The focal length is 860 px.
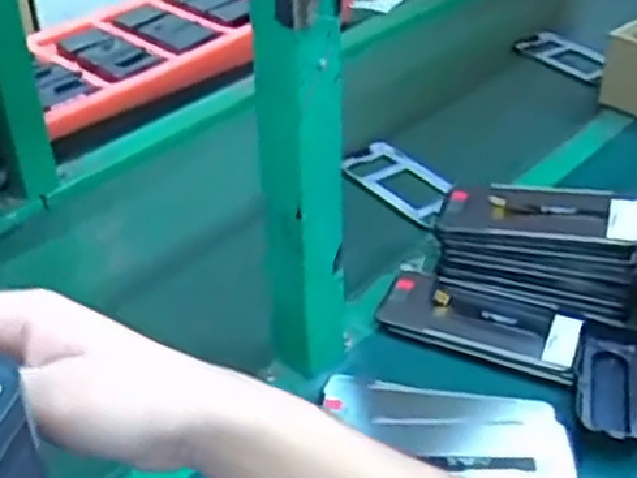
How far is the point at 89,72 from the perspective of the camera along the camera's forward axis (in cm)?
102.2

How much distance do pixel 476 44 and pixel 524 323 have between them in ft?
2.47

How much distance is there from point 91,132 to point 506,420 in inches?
24.48

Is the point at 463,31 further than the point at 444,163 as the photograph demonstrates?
Yes

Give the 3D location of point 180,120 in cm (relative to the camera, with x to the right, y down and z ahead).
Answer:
(-16.2, -13.9, 99.7)

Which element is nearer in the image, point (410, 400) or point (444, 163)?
point (410, 400)

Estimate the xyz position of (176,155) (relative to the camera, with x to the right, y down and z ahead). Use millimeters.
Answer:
(-159, -93, 950)

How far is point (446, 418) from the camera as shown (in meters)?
0.59

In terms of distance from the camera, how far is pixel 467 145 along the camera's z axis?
44.81 inches

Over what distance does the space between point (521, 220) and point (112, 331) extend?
455 millimetres

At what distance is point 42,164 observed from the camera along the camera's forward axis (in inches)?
35.24

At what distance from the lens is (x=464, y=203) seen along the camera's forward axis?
0.75 m

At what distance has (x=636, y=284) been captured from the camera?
0.71m

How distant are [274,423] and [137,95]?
2.290 feet

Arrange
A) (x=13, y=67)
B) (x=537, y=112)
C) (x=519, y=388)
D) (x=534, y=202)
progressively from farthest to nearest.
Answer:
(x=537, y=112) > (x=13, y=67) > (x=534, y=202) > (x=519, y=388)

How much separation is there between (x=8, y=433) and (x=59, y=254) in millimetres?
600

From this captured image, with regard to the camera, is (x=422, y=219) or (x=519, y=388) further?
(x=422, y=219)

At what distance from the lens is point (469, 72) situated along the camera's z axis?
4.489 feet

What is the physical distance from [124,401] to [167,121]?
69.6 cm

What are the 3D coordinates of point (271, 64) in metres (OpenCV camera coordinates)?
(-0.029, -0.108, 0.526)

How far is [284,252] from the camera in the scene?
61.1 centimetres

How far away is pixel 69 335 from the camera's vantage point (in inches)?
14.04

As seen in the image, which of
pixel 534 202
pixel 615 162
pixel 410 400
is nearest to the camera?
pixel 410 400
